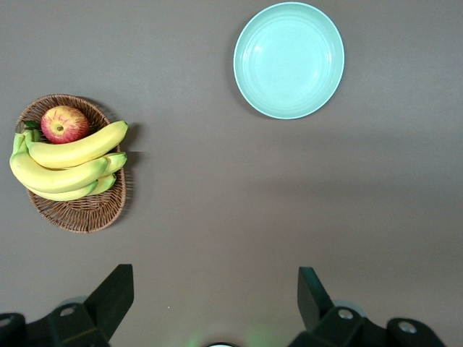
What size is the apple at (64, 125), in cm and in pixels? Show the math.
Physical size ~ 6.5 cm
Edges: (59, 105), (69, 142)
Size in the image = sqrt((69 - 59)**2 + (142 - 105)**2) = 38 px
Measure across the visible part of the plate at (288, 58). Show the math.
Physical size ~ 19.7 cm
Edges: (234, 60), (343, 60)
Size in the image = 343 - 234 = 109 px
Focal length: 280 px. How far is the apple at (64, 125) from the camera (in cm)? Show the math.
Distance from the camera = focal length * physical size / size in the image = 280 * 6.5 / 38 = 47.9 cm
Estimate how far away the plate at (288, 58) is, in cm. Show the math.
Distance from the camera = focal length * physical size / size in the image = 280 * 19.7 / 109 = 50.6 cm
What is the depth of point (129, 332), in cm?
68.2
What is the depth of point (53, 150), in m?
0.486
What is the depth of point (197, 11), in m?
0.506
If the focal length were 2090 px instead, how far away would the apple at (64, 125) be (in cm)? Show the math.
Distance from the camera = focal length * physical size / size in the image = 2090 * 6.5 / 38 = 357.5 cm
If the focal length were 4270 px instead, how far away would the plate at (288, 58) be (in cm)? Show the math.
Distance from the camera = focal length * physical size / size in the image = 4270 * 19.7 / 109 = 771.7 cm
